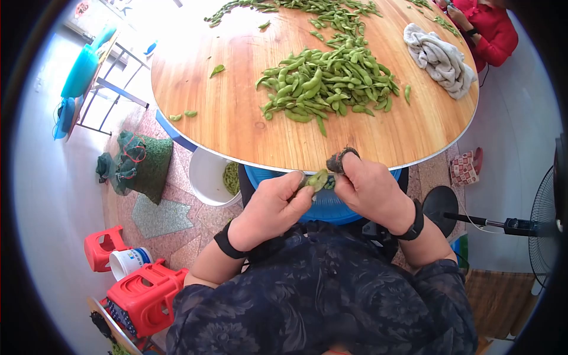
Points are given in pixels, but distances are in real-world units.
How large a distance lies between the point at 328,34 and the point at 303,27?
6.4cm

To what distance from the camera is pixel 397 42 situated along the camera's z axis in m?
0.29

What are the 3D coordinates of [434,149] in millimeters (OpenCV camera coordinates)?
(284, -59, 272)

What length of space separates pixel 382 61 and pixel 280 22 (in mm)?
266

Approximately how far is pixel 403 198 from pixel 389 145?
4.30 inches

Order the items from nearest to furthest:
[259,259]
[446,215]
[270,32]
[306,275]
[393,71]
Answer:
1. [306,275]
2. [259,259]
3. [393,71]
4. [270,32]
5. [446,215]

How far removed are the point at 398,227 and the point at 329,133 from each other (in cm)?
18.5

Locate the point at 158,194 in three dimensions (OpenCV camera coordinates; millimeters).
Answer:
(-1017, 116, 1115)

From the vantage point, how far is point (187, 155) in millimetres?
1166

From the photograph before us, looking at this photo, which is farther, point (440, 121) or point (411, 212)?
point (440, 121)

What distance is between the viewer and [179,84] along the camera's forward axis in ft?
1.14

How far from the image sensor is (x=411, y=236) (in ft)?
0.71

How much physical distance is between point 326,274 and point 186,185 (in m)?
1.23

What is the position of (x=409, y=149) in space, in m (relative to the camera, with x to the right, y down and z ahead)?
(0.218, -0.054, 0.279)

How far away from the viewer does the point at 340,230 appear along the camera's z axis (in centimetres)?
35.9

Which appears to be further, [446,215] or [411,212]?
[446,215]

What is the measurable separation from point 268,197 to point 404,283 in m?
0.21

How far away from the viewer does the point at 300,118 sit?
30.1 cm

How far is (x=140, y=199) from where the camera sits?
120.6cm

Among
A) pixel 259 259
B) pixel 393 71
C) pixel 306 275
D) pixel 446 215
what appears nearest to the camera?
pixel 306 275

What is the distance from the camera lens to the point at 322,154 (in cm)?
29.7

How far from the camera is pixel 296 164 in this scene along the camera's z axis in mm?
301
